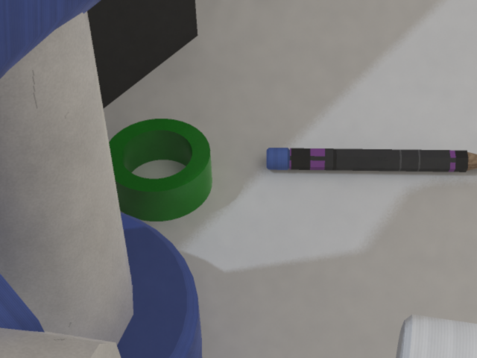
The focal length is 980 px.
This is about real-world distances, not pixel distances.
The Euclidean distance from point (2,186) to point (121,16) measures 8.6 inches.
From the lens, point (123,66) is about 19.5 inches away.
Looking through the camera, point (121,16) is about 18.8 inches away.
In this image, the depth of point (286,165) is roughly 17.9 inches.
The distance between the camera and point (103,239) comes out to 12.4 inches.
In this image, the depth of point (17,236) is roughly 11.4 inches.
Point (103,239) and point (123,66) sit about 7.7 inches from each other.
